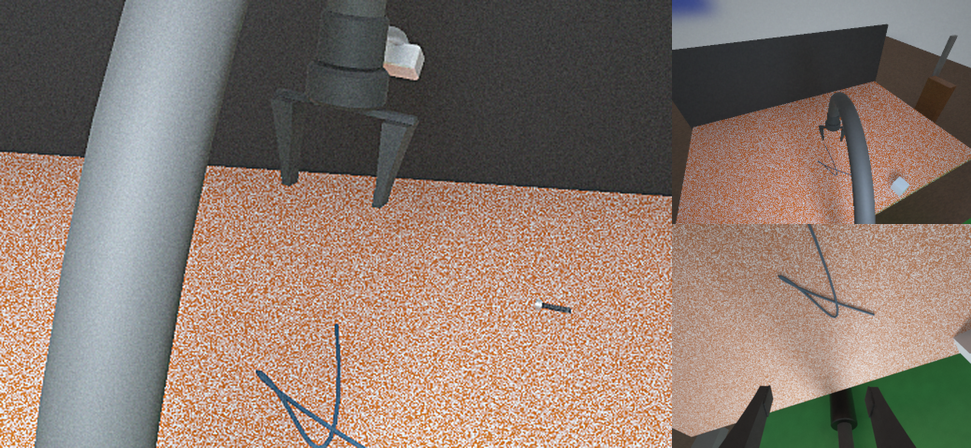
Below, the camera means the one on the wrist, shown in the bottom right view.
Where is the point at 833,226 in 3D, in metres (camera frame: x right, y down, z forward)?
(0.018, -0.162, 0.250)

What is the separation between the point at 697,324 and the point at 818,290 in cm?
26.0

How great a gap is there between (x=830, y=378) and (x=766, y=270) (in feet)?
0.986

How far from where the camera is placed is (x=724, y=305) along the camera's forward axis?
323 mm

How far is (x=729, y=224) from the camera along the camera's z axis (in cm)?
24.8

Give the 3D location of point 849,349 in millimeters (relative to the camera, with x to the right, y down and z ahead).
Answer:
(63, 31, 390)

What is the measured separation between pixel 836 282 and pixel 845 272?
23 mm

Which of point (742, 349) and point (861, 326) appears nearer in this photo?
point (861, 326)

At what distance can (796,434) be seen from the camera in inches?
26.53

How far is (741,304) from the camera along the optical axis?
1.059 ft

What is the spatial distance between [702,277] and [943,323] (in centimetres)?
46.9

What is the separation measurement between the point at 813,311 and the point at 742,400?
37.0cm

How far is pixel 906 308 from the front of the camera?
32.8 centimetres

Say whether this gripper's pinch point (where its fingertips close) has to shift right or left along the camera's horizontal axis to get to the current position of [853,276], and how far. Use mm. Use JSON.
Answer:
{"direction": "right", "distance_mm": 58}

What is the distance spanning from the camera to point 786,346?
15.12 inches

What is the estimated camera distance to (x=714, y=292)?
1.014 ft

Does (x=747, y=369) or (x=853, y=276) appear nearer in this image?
(x=853, y=276)

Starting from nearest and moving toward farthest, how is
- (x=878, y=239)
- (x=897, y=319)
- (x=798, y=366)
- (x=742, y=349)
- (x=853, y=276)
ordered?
1. (x=878, y=239)
2. (x=853, y=276)
3. (x=897, y=319)
4. (x=742, y=349)
5. (x=798, y=366)

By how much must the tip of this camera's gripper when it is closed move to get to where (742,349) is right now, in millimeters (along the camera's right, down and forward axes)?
(-179, -13, 255)

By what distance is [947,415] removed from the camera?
490mm

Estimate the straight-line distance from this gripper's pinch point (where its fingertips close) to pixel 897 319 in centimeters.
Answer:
27.2

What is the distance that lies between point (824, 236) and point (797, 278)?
7.9 centimetres

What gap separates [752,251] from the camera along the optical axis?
10.58 inches

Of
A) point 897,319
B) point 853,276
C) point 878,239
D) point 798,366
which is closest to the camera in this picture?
point 878,239

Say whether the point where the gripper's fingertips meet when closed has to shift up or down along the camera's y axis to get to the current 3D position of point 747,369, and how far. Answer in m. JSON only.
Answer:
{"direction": "down", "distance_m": 0.040}

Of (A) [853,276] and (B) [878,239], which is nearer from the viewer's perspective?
(B) [878,239]

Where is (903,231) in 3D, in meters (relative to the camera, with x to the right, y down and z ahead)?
(0.124, -0.158, 0.253)
